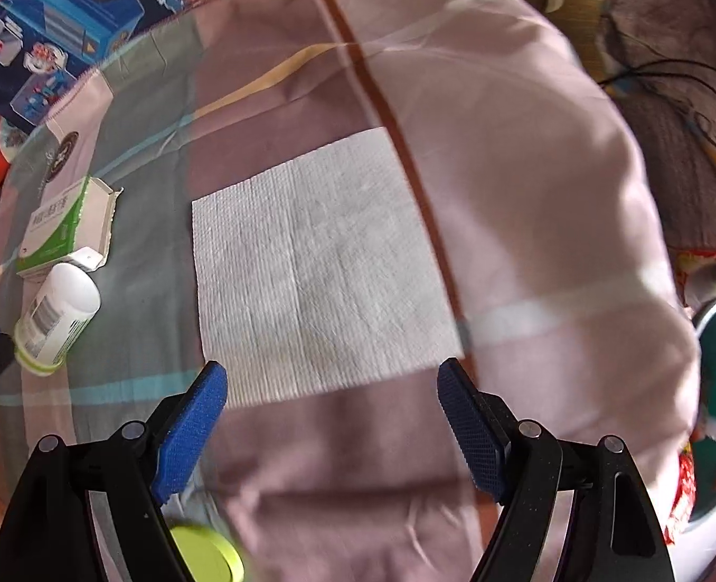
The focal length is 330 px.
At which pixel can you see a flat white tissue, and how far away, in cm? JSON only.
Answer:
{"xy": [316, 266], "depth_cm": 16.5}

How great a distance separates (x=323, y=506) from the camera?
13.6 centimetres

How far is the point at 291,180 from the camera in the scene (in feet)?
0.591

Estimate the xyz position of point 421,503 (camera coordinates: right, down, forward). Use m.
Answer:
(0.031, 0.096, 0.123)

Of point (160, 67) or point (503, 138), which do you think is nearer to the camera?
point (503, 138)

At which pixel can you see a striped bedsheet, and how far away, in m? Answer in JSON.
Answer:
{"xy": [523, 161], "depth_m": 0.141}

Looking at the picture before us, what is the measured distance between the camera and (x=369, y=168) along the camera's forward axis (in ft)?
0.559

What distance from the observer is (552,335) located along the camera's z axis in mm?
134

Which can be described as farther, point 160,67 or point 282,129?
point 160,67

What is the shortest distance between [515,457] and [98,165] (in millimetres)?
392

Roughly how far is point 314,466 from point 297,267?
4.05 inches

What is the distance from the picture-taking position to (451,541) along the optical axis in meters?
0.118

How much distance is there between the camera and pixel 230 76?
21.6 centimetres

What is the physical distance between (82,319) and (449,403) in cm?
23.8

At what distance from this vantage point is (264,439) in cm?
15.1

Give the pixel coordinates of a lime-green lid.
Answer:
[208,557]

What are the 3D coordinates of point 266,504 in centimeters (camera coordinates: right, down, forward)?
(-4.6, 11.5, 14.1)

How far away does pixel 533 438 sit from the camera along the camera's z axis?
69 millimetres

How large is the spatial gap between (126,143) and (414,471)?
1.156 feet

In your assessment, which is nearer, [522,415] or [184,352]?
[522,415]
